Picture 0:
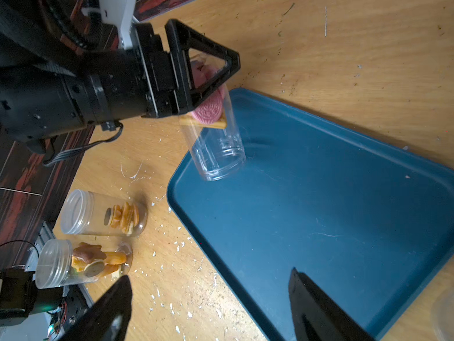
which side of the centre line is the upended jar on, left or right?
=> left
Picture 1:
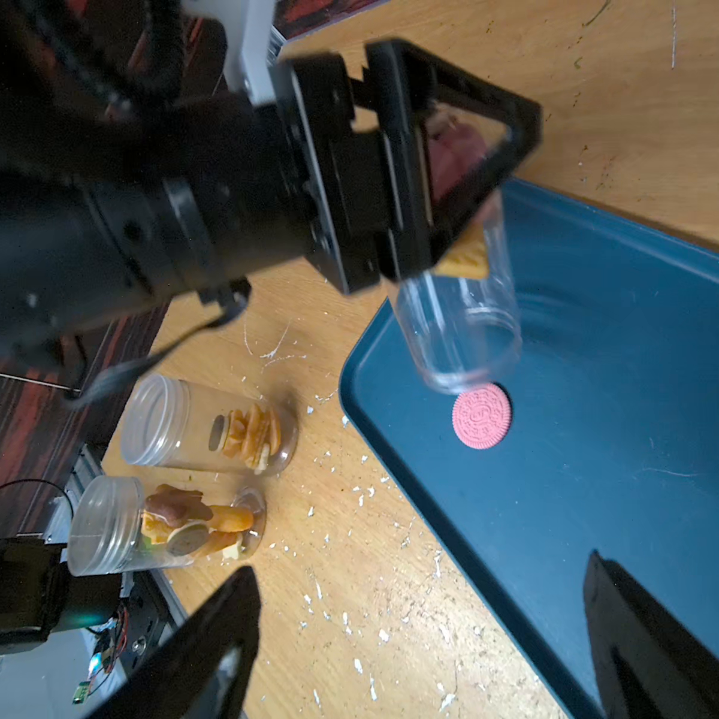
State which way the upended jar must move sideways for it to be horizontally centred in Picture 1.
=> right
